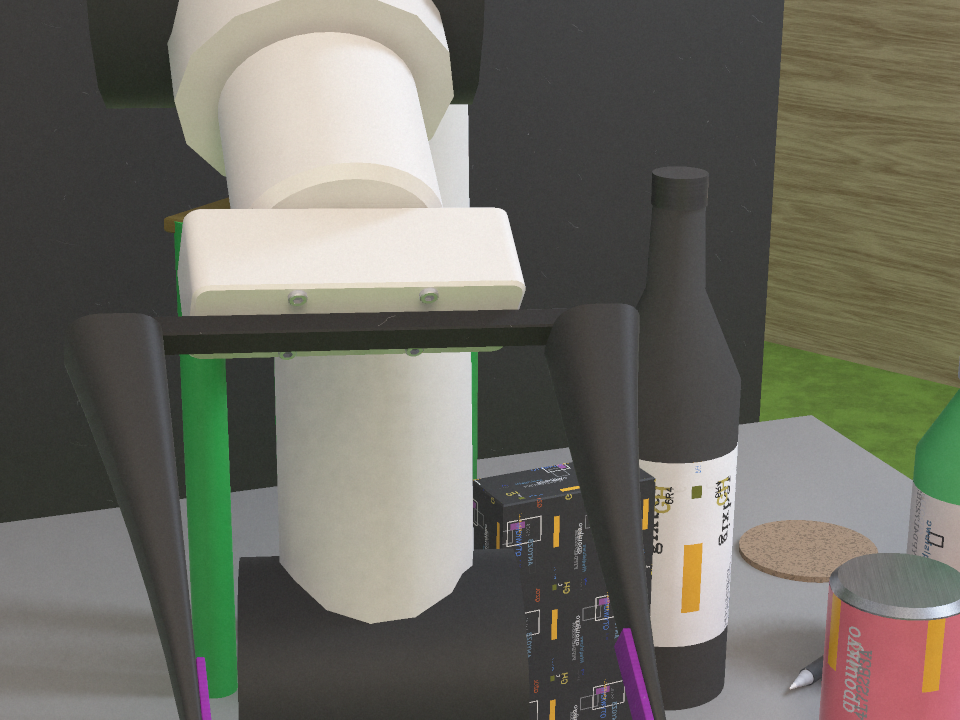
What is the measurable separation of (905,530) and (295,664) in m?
0.681

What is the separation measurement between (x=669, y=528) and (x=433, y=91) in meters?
0.523

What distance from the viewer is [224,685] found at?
106.4 cm

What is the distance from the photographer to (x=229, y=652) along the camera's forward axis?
3.478 feet

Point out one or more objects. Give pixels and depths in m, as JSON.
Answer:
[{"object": "coaster", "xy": [802, 549], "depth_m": 1.254}]

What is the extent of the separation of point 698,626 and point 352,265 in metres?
0.612

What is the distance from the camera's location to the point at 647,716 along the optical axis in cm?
42.5

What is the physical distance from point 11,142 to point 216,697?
1.531 ft

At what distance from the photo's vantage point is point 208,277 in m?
0.465

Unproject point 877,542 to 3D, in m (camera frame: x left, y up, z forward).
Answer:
(-0.271, -0.124, 1.275)

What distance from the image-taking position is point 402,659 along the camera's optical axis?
0.724 m

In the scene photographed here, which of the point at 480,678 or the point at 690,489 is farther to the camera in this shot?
the point at 690,489

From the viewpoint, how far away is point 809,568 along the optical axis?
122.6 cm

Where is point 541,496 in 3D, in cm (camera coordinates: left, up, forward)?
(-3.0, -6.6, 91.0)

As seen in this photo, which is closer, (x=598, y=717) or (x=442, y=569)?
(x=442, y=569)

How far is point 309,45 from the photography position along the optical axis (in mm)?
504

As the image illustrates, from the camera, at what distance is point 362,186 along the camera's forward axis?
48.3 cm

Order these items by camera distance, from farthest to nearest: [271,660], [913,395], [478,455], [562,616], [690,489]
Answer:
[913,395] → [478,455] → [690,489] → [562,616] → [271,660]
